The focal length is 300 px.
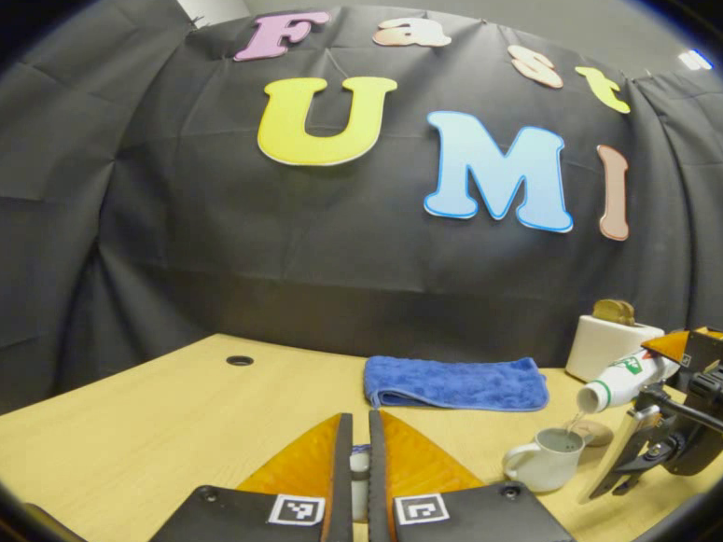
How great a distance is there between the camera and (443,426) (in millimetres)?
393

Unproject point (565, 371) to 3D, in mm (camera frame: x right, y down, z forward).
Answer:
(568, 308, 648)

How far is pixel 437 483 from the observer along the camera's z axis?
0.071 meters

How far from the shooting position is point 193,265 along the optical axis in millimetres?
676

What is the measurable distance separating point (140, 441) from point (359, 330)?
55.3 centimetres

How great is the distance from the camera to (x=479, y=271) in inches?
26.58

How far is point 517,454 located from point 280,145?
2.602ft

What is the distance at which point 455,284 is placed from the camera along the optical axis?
68.1cm

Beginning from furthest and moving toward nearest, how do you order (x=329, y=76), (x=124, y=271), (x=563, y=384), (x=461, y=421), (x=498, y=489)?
(x=329, y=76) → (x=124, y=271) → (x=563, y=384) → (x=461, y=421) → (x=498, y=489)

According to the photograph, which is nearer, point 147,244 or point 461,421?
point 461,421

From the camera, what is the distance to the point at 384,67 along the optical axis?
700 millimetres

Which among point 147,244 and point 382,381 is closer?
point 382,381

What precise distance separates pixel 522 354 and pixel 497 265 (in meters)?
0.279

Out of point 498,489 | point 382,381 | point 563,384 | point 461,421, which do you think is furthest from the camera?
point 563,384

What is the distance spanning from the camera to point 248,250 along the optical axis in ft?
2.234

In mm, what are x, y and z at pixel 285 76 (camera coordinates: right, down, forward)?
(-216, -641, 678)

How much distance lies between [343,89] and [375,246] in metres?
0.516

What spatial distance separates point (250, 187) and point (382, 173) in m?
0.316

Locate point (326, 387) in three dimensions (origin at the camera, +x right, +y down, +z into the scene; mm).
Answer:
(-64, 241, 512)

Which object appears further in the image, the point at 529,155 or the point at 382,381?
the point at 529,155

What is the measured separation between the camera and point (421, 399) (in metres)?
0.460

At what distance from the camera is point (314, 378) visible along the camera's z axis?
1.801 ft

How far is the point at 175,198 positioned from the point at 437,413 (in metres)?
0.794
